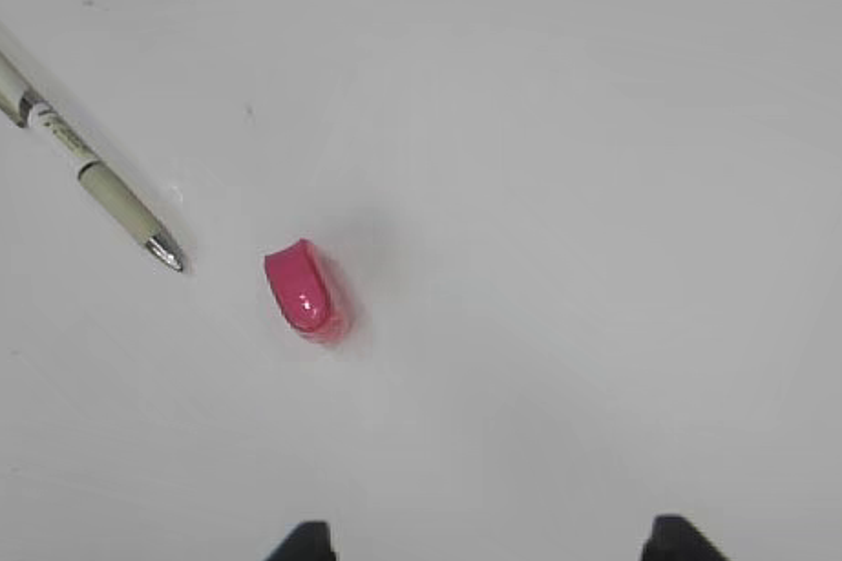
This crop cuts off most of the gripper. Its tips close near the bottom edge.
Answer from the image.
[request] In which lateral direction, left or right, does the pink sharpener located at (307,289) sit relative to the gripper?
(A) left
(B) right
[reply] A
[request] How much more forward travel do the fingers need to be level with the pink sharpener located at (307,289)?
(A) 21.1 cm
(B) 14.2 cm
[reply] A
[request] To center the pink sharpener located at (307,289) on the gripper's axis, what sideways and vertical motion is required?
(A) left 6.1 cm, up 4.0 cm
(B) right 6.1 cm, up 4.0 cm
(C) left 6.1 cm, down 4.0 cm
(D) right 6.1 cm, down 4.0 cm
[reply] C
